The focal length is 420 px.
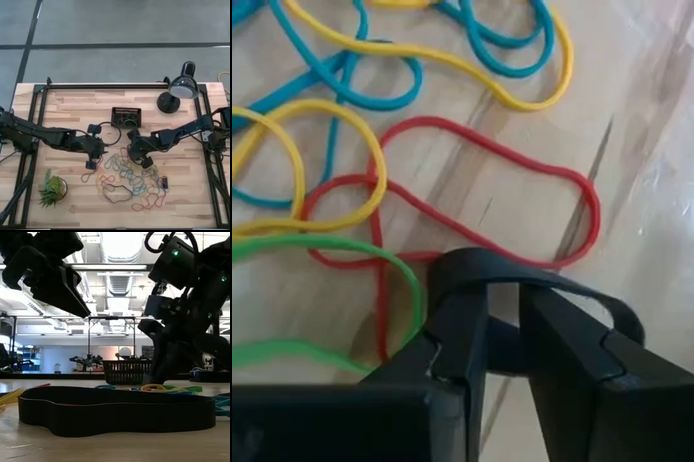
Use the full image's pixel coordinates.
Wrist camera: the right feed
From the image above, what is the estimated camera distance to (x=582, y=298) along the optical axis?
0.130 meters

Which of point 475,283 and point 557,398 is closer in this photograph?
point 557,398

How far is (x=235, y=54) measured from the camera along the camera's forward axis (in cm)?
10.4

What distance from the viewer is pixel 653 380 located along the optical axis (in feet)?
0.196

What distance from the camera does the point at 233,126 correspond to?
0.331 ft

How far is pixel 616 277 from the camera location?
0.136m

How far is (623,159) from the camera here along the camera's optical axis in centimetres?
14.2

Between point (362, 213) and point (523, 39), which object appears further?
point (523, 39)

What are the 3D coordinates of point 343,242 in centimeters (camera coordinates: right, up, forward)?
(-3.0, -0.3, 10.6)

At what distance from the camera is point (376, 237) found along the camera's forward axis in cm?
11.0

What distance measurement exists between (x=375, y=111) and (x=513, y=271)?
57 millimetres

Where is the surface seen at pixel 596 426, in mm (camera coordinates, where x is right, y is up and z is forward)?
(20, -29, 62)

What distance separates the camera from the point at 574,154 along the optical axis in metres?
0.136

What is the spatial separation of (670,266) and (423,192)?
0.090 meters

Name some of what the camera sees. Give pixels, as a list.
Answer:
- black rubber band (502,276)
- red band (502,194)
- green band (244,307)

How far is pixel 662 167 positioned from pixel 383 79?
0.330 ft
